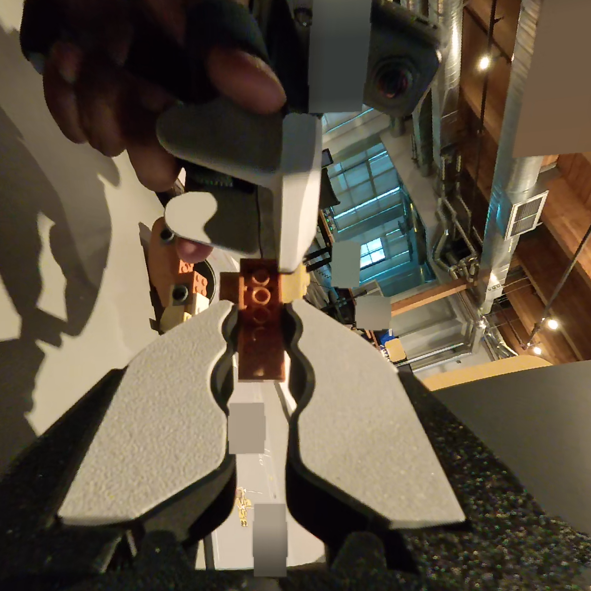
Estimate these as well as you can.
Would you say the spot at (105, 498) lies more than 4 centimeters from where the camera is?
Yes.
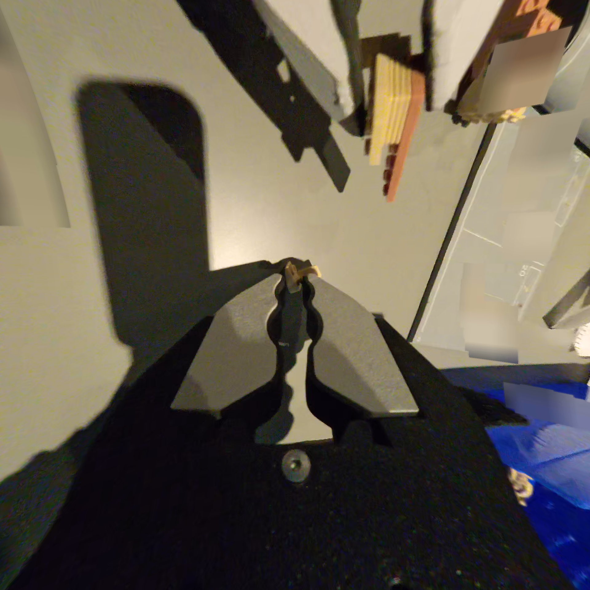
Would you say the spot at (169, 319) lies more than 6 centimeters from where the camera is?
Yes.
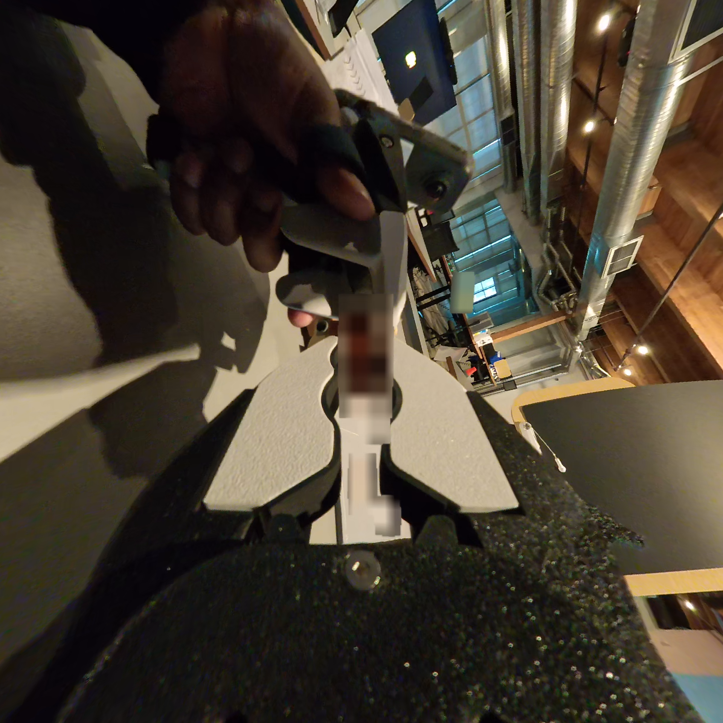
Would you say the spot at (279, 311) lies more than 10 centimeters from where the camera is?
Yes.
